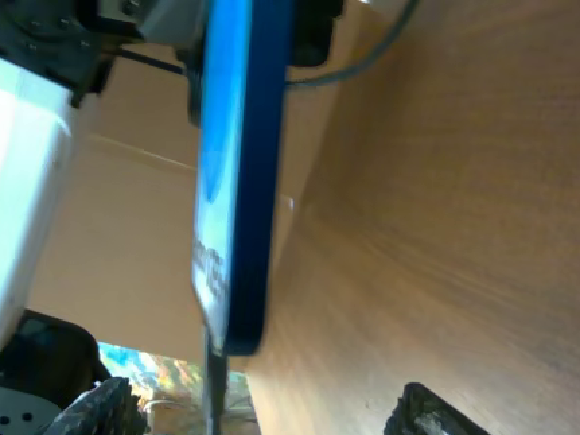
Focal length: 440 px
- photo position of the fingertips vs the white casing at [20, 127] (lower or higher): lower
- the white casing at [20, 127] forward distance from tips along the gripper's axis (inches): 6.5
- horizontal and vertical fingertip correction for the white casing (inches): left 5.3; up 1.2
